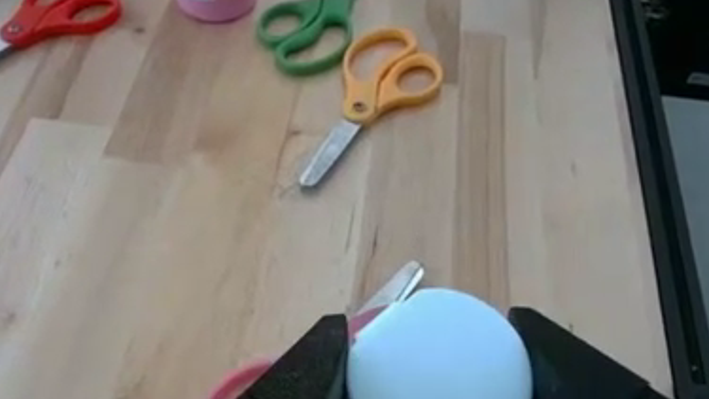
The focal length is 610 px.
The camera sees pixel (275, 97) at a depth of 0.339 m.
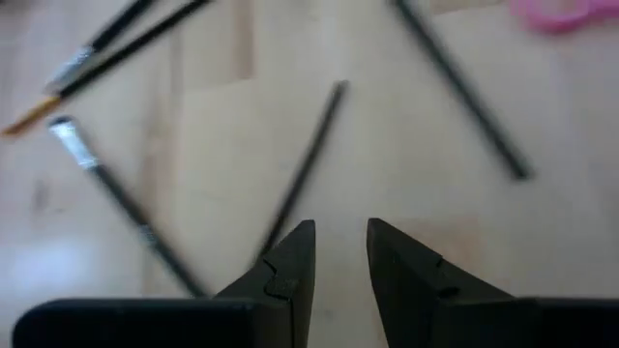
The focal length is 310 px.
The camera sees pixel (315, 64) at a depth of 0.147 m.
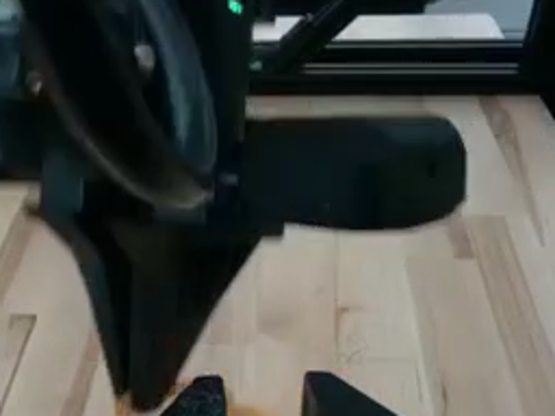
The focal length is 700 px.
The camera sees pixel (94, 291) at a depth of 0.229 m.
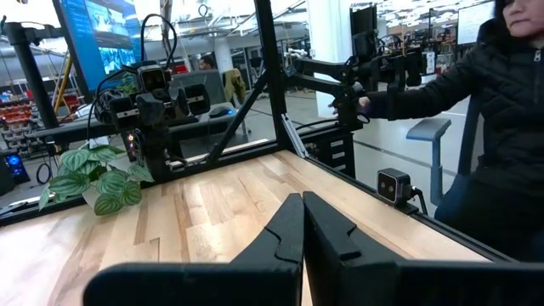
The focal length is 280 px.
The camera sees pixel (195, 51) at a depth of 4.581 m.
